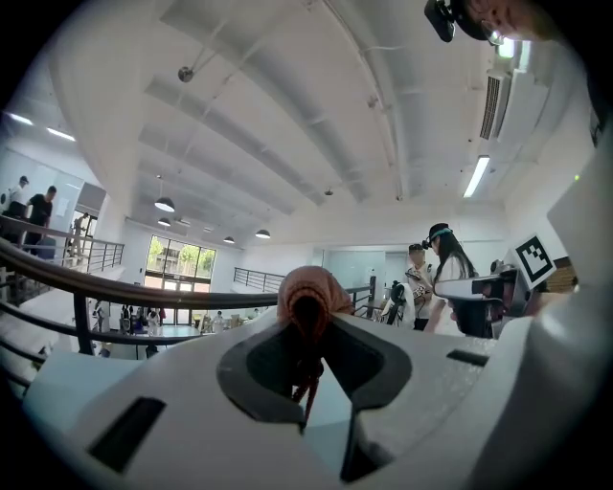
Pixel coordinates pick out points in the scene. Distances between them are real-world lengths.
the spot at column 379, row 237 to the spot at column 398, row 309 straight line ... 3.300 m
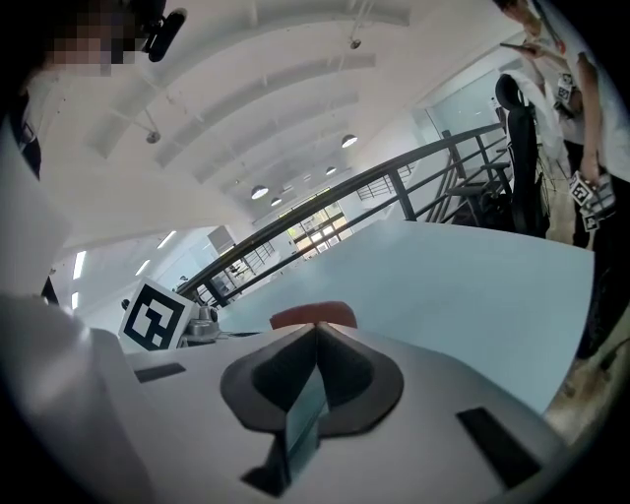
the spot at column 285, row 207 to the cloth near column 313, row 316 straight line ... 7.512 m
